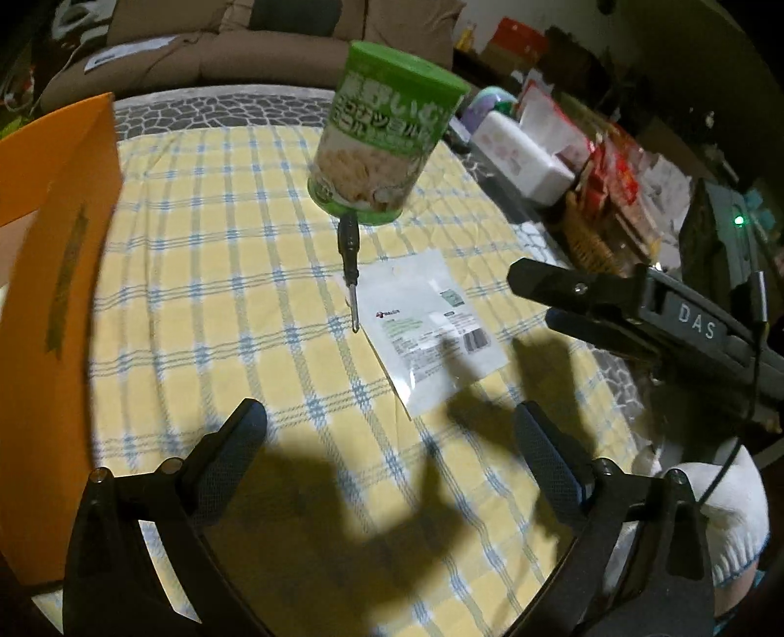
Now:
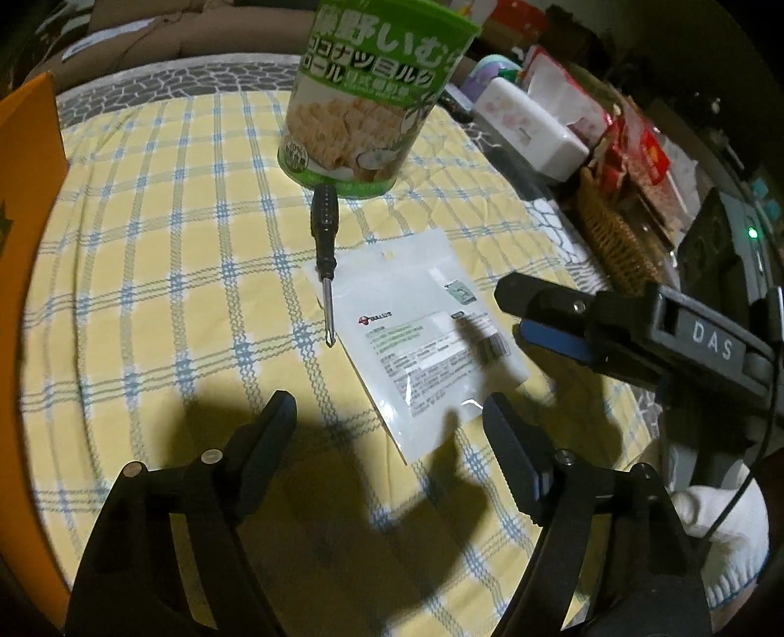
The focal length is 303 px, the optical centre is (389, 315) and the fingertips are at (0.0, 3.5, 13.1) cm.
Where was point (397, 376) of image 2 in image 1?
[403, 353]
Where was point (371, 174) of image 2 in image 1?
[383, 206]
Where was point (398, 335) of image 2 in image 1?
[404, 325]
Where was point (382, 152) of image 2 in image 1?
[392, 189]
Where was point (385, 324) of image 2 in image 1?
[395, 317]
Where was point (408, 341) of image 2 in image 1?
[411, 330]
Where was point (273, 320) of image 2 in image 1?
[313, 313]
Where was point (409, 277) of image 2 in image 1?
[413, 285]
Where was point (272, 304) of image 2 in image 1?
[312, 301]
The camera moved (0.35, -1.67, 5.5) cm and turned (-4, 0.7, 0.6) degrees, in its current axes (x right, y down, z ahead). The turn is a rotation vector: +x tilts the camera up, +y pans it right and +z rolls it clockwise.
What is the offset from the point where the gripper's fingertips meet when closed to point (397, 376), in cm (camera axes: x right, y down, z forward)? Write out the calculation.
Same point in image 1: (403, 353)
Lens distortion: small
Without the rotation = (403, 353) rotated by (4, -0.7, -0.6) degrees = (399, 332)
Shift in y = 332 - 376 = -44 px
Pixels from centre = 332 - 315 = 17 px
Depth = (focal length * move down - pixels from centre * move ahead) / shift = (303 * (-1.67) - 17 * 5.5) / (-44) = (-506.01 - 93.5) / (-44) = -599.51 / (-44) = 13.6 cm
Right of the camera = (x - centre x) * depth / focal length = (397 - 389) * 13.6 / 303 = 0.4 cm
Down from the camera = (y - centre y) * depth / focal length = (376 - 315) * 13.6 / 303 = 2.7 cm
From the fingertips = (right, down, depth) - fingertips = (0.4, 2.7, 13.6) - (0.0, 3.5, 13.1) = (0.4, -0.8, 0.5) cm
Between the fingers? maybe
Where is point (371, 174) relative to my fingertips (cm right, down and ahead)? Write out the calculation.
Same point in image 1: (383, 206)
Lens distortion: small
Without the rotation = (383, 206) rotated by (4, -0.7, -0.6) degrees = (378, 182)
Shift in y = 182 - 174 = 8 px, too small to triangulate
Estimated depth: about 18.6 cm
Right of the camera: about -1.2 cm
Down from the camera: about -9.4 cm
From the fingertips = (right, down, depth) - fingertips = (-1.2, -9.4, 18.6) - (0.0, 3.5, 13.1) = (-1.2, -12.9, 5.5) cm
Between the fingers? no
